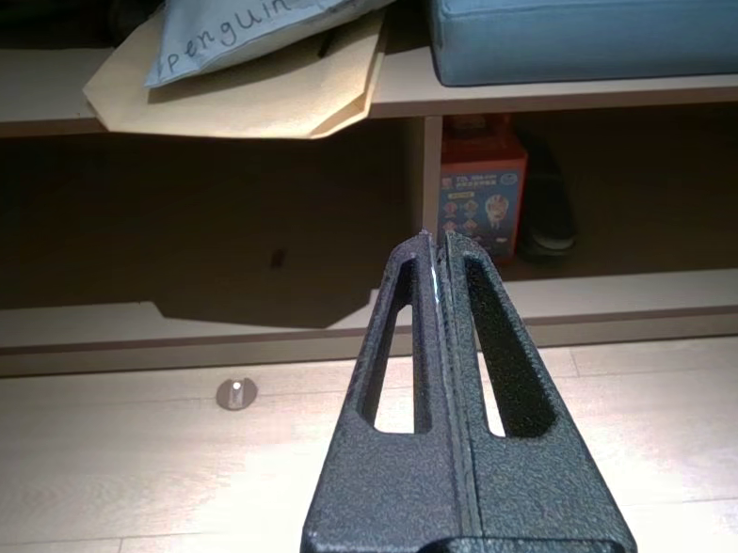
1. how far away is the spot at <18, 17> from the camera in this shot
30.0 inches from the camera.
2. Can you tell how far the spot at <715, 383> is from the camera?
The spot at <715, 383> sits about 34.6 inches away.
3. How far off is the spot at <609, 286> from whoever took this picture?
Roughly 36.1 inches.
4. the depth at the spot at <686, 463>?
Roughly 31.4 inches from the viewpoint.
